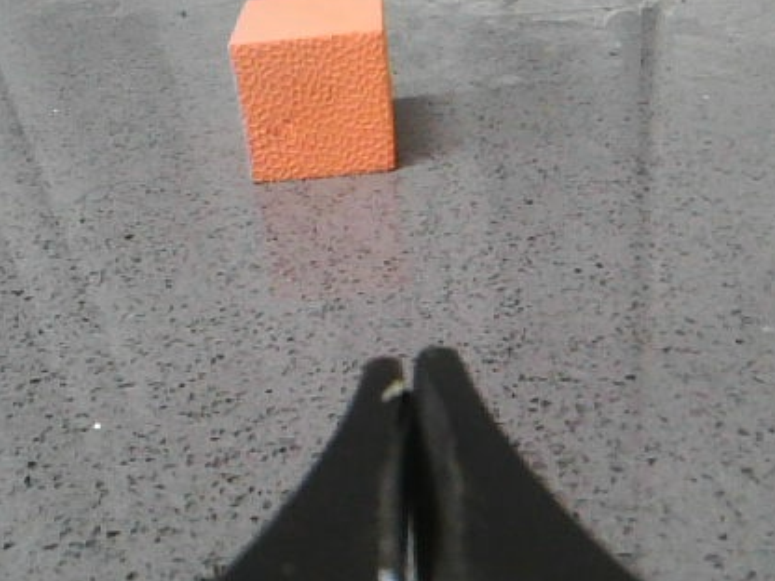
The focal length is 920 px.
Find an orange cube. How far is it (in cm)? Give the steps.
Pixel: (308, 53)
Edge pixels: (239, 92), (389, 78)
Size in pixels = √((389 - 239)² + (92 - 78)²) = 151 px
Real size ≈ 5.8 cm
Distance from the camera = focal length × real size / size in pixels = 920 × 5.8 / 151 = 35.3 cm
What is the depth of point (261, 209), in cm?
35.1
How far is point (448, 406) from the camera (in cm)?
9.6
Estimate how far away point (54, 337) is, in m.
0.284
